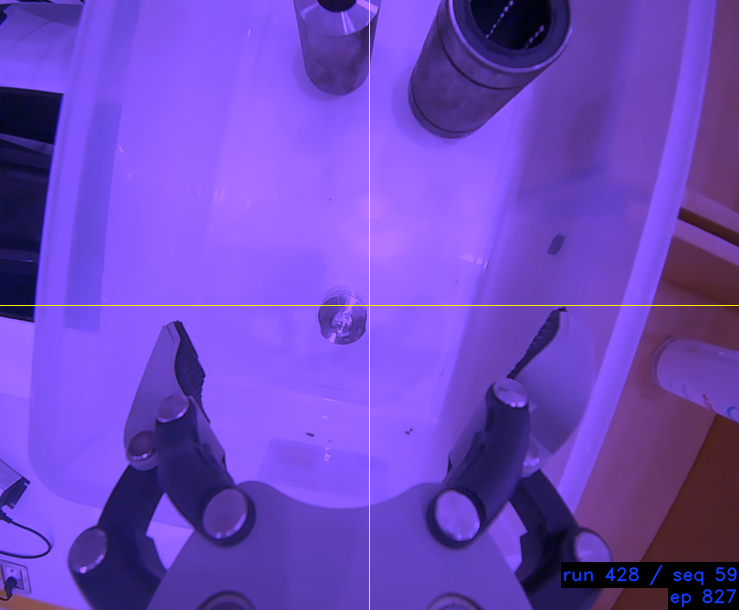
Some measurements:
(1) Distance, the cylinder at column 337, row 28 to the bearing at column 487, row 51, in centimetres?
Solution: 6.3 cm.
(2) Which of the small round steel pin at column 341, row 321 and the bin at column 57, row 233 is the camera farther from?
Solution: The small round steel pin.
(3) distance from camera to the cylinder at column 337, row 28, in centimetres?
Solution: 12.4 cm.
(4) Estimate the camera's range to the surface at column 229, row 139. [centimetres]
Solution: 17.2 cm.
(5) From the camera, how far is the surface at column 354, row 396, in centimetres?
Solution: 20.5 cm.
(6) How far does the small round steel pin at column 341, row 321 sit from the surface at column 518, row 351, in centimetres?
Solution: 9.1 cm.
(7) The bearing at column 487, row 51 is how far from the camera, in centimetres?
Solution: 11.1 cm.
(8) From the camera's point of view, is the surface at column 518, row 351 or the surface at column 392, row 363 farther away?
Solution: The surface at column 392, row 363.
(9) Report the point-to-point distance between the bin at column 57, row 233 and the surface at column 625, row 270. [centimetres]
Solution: 18.4 cm.
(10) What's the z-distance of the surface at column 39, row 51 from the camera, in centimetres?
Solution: 32.9 cm.
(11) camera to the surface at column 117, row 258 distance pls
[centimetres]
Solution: 11.1 cm.
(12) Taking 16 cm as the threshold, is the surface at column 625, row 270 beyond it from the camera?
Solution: No.
